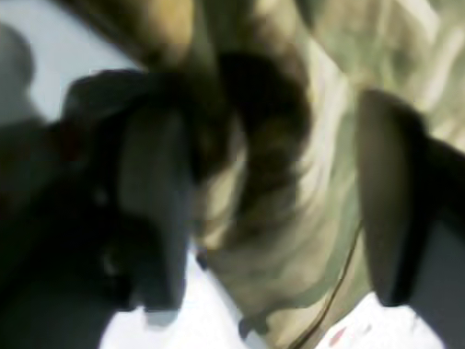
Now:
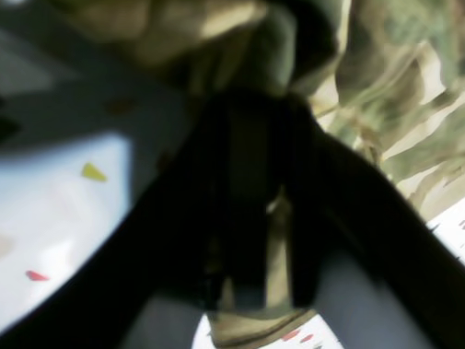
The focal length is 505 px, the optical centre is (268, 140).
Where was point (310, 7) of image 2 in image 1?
moved
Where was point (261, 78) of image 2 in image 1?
moved
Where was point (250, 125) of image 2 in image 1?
moved
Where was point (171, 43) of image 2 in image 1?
moved
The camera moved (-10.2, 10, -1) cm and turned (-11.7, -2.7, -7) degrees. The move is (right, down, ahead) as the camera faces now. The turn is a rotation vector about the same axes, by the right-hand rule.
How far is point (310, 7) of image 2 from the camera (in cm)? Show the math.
In image 1: it moved, so can't triangulate
Depth by eye ≈ 10.2 cm
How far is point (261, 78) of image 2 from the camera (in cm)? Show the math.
In image 1: it moved, so can't triangulate
Depth by eye ≈ 10.1 cm
